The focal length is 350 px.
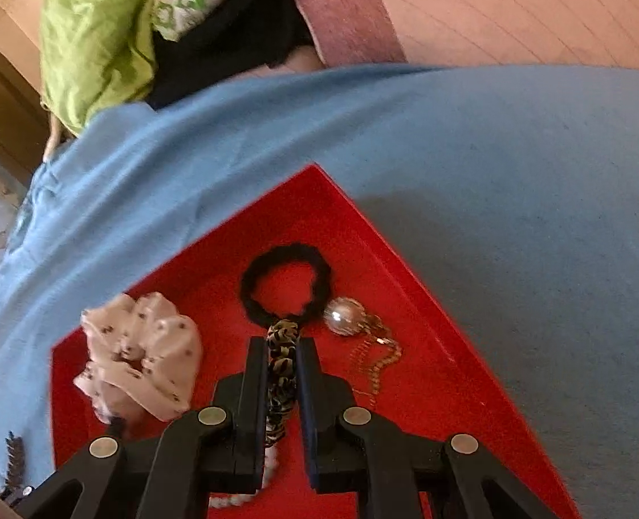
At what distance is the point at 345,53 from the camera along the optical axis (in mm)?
333

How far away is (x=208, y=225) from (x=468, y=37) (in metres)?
0.30

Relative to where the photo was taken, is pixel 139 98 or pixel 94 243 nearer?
pixel 94 243

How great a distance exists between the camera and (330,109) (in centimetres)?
29.3

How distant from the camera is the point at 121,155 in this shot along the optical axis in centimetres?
33.3

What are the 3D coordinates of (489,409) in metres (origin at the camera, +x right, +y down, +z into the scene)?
(0.074, 0.063, 0.127)

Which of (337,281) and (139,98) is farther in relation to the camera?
(139,98)

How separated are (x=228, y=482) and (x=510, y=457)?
0.12m

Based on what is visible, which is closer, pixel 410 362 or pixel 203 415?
pixel 203 415

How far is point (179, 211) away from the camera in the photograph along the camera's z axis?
0.28 meters

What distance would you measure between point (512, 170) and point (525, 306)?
92 millimetres

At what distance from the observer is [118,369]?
6.34 inches

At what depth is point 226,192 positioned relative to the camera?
0.27m

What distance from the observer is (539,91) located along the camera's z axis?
0.725ft

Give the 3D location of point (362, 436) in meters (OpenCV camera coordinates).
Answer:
(0.010, 0.038, 0.069)

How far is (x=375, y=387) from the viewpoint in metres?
0.15

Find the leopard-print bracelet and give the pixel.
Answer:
(283, 371)

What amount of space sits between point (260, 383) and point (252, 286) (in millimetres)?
116

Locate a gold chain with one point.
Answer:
(345, 317)
